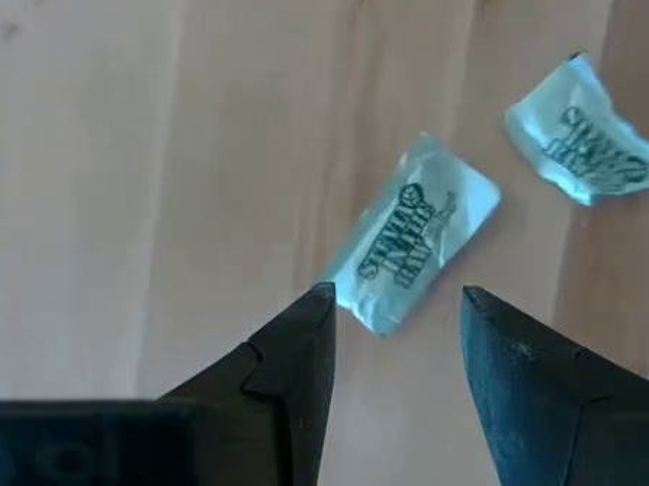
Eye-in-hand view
### To have a horizontal scan of the image reach the pale green sachet @ (582, 147) only after the thin packet @ (421, 219), should it begin at the left or right edge?
Left.

### Suppose a fan blew on the pale green sachet @ (582, 147) from the side that faces the centre of the picture. Which way would it get pushed, left or right?
Right.

